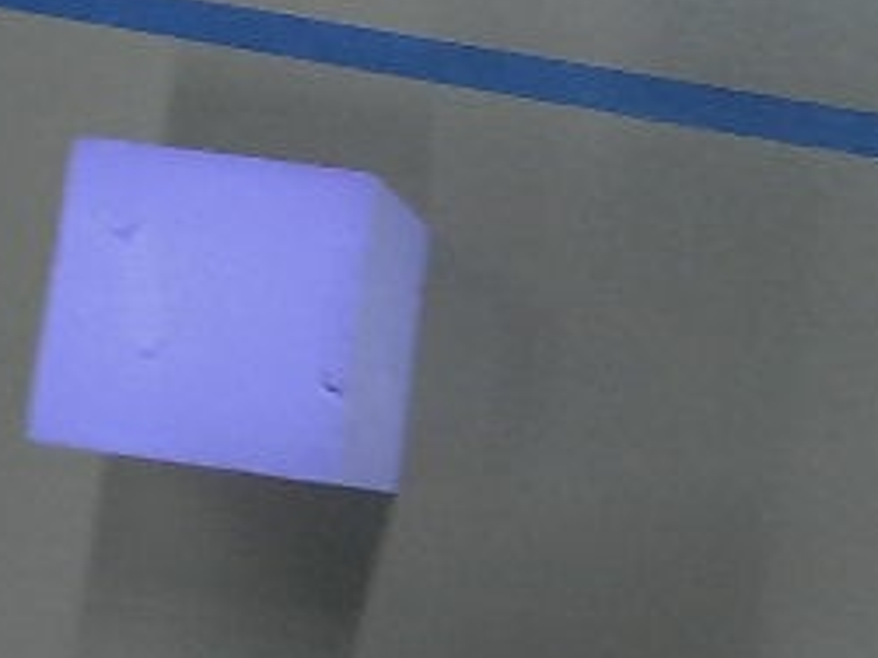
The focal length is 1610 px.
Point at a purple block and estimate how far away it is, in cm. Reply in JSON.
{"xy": [236, 292], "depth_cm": 31.0}
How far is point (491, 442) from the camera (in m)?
0.363
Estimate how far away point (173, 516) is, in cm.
36.7
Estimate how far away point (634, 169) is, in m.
0.369
